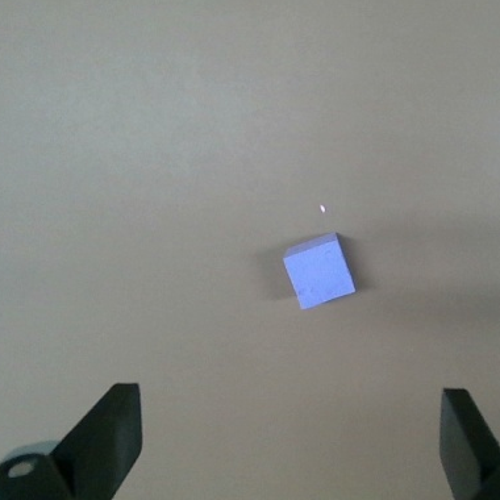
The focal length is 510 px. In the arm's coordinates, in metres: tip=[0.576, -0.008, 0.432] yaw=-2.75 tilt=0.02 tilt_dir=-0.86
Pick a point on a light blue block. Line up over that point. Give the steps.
Light blue block: at (315, 262)
Where the gripper would land: (317, 254)
Gap right in the image ≈ -0.002 m
Gap up in the image ≈ -0.008 m
Image right, in the arm's axes = (cos(yaw), sin(yaw)) = (cos(-2.75), sin(-2.75)) = (-0.924, -0.382)
Image up, in the arm's axes = (-sin(yaw), cos(yaw)) = (0.382, -0.924)
Move = gap right × image right + gap up × image up = -0.002 × (-0.924, -0.382) + (-0.008) × (0.382, -0.924) = (-0.001, 0.008) m
Target = tip + move = (0.576, -0.008) + (-0.001, 0.008) = (0.575, 0.000) m
Distance to move = √((-0.001)² + 0.008²) = 0.008 m
Lined up to begin with (within 0.02 m)? 0.008 < 0.02, so yes
